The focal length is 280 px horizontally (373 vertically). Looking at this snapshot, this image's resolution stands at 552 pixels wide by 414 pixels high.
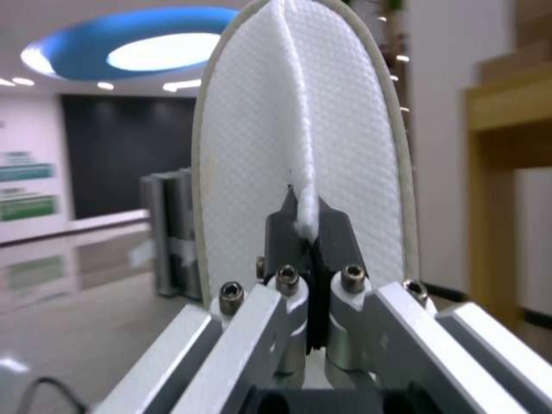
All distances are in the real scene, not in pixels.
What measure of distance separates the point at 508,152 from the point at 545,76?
0.273m

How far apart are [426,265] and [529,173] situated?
614 mm

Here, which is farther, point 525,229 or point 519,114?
point 525,229

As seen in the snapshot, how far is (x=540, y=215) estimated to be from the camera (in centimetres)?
121.1

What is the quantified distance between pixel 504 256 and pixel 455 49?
0.902 metres

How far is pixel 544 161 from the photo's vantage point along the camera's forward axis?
0.987 m

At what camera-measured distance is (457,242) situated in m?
1.489

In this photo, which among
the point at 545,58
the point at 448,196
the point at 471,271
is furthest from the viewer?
the point at 448,196

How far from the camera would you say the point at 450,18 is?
1.411 m

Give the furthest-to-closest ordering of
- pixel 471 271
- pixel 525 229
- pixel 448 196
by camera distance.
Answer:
1. pixel 448 196
2. pixel 525 229
3. pixel 471 271

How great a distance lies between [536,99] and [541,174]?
2.223 feet

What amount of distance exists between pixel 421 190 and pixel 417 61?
56.2 cm

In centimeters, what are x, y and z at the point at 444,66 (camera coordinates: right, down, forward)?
(89.5, -56.2, 145.7)

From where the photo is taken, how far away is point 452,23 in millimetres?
1406

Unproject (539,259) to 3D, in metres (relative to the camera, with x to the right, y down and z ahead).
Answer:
(1.179, 0.177, 1.225)

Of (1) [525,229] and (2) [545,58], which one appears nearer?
(2) [545,58]

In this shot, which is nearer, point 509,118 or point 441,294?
point 509,118

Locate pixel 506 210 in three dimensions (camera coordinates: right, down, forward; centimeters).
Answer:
(78.0, 0.9, 92.5)

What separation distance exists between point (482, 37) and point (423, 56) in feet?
0.947

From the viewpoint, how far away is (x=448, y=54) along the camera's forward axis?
143.8cm

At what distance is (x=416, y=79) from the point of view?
159.6 centimetres

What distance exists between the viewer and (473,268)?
84.9 cm

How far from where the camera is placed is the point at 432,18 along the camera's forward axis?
1.488 meters
